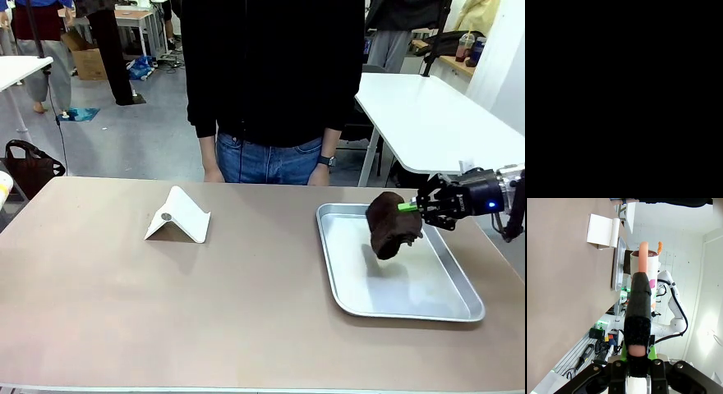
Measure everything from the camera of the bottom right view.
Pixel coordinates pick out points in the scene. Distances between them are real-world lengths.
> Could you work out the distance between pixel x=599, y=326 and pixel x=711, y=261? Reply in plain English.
The estimated distance from pixel x=711, y=261 to pixel x=599, y=326 is 125.1 inches.
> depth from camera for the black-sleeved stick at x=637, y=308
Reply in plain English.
The estimated depth of the black-sleeved stick at x=637, y=308 from the camera is 4.2 inches.
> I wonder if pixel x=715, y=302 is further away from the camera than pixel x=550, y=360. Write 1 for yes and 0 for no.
1
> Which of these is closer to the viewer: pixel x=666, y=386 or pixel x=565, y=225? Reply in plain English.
Of pixel x=565, y=225 and pixel x=666, y=386, the one nearer the lens is pixel x=666, y=386.
